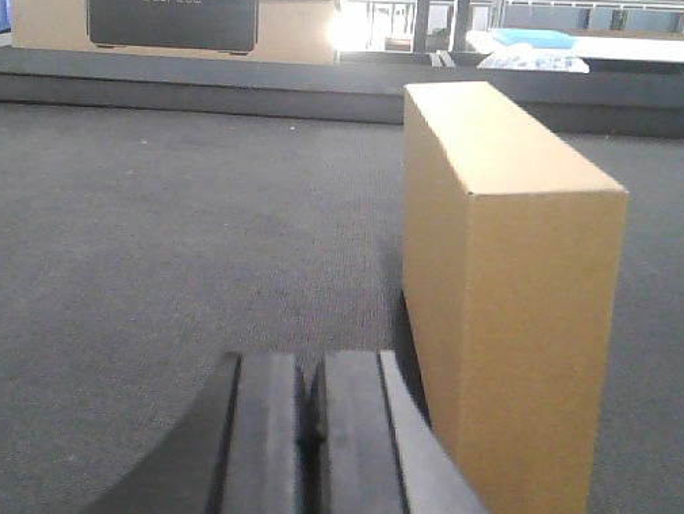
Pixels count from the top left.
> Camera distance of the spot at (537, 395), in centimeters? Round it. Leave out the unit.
28
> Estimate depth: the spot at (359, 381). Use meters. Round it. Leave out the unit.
0.10
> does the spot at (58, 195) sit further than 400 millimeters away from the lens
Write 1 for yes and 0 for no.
1
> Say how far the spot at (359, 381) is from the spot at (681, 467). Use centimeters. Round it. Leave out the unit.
30
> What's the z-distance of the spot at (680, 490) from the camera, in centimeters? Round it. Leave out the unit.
33
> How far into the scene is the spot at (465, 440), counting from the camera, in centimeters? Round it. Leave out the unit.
28
